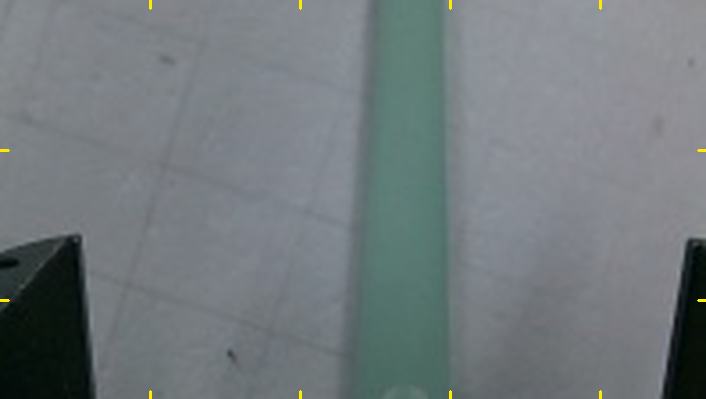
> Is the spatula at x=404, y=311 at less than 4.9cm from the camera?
No
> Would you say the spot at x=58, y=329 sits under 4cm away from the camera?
No
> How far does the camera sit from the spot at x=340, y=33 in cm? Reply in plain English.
Somewhere near 12.2cm.
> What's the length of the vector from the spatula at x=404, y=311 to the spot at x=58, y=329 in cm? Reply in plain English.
Somewhere around 5.3cm.
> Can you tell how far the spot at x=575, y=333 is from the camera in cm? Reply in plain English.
The camera is 12.4cm from the spot at x=575, y=333.
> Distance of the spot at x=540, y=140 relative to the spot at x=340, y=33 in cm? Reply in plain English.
I'd say 3.5cm.
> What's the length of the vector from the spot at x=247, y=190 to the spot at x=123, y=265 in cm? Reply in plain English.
2.3cm
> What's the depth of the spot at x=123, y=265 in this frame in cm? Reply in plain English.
Looks like 11.9cm.
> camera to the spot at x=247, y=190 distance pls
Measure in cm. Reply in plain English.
About 12.1cm from the camera.
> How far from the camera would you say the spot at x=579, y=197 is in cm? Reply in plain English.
Estimated at 12.4cm.
